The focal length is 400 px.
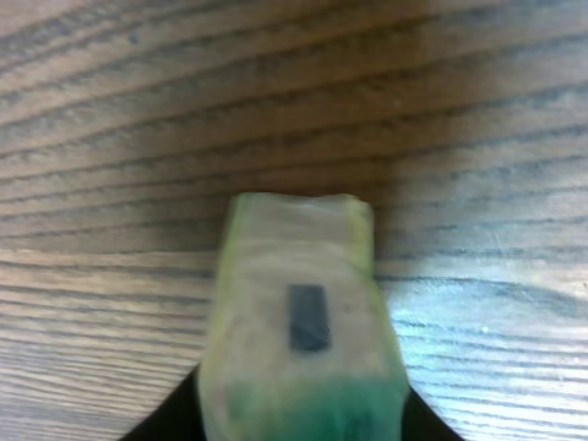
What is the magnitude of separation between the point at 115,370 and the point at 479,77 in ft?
0.436

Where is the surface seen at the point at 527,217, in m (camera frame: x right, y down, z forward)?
(0.047, -0.001, 0.079)

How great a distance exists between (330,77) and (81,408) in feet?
0.488

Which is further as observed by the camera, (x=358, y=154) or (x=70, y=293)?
(x=70, y=293)

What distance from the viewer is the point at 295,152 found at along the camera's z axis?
0.267 feet

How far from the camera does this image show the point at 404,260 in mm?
90

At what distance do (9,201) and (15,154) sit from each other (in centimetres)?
1.5

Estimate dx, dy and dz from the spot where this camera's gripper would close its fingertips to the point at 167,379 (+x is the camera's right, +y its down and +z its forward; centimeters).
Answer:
(-4.0, 1.7, 3.3)

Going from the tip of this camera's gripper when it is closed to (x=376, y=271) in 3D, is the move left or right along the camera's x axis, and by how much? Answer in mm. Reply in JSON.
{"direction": "right", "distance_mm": 20}

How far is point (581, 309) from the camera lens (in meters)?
0.088

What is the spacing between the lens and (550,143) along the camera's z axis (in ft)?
0.236

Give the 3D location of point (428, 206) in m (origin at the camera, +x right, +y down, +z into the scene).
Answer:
(0.028, -0.003, 0.082)

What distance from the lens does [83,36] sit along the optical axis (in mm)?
77

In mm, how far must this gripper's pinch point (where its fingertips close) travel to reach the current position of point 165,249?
42

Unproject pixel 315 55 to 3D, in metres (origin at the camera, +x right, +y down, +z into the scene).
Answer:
(0.004, -0.030, 0.072)

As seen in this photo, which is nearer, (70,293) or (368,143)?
(368,143)

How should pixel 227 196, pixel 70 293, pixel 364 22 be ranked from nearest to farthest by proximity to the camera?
pixel 364 22 < pixel 227 196 < pixel 70 293

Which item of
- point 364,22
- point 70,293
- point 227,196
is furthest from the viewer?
point 70,293

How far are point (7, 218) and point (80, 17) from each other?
0.060 m

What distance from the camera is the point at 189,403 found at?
0.064 m

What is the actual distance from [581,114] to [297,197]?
0.178 ft

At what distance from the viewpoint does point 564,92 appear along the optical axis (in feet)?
0.221

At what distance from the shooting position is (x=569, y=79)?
0.066 m

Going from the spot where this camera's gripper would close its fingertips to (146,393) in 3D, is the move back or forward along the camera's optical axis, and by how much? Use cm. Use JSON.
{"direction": "forward", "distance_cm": 3.9}

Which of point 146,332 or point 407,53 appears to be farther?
point 146,332

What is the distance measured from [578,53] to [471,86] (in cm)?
1.7

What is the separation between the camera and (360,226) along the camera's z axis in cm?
8.5
